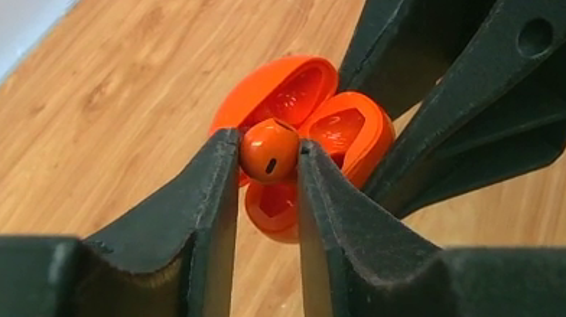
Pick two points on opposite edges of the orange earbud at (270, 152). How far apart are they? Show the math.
Real size ≈ 1.6 cm
Opposite edges: (270, 118), (270, 182)
Apparent size = 182 - 118 = 64 px
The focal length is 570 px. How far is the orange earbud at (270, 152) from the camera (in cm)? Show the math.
Distance from the camera = focal length · real size / apparent size = 570 · 1.6 / 64 = 14.2 cm
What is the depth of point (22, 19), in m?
0.706
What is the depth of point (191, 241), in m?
0.079
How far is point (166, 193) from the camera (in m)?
0.100
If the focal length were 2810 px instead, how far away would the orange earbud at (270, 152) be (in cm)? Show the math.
Distance from the camera = focal length · real size / apparent size = 2810 · 1.6 / 64 = 70.2 cm
